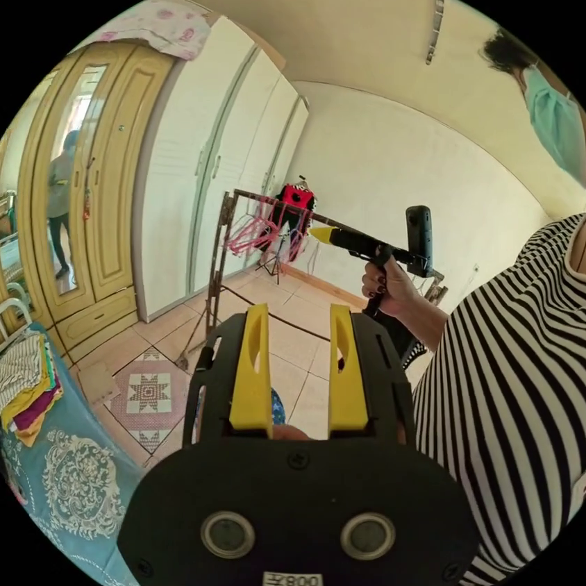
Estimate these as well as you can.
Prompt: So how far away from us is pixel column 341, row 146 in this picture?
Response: Around 2.769m

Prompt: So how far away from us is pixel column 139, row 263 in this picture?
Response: Around 1.397m

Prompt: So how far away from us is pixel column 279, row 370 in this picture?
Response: Around 1.870m

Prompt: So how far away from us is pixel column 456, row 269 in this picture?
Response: Around 2.913m

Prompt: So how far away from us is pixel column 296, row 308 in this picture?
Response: Around 3.000m

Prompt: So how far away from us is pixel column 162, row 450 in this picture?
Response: Around 0.830m

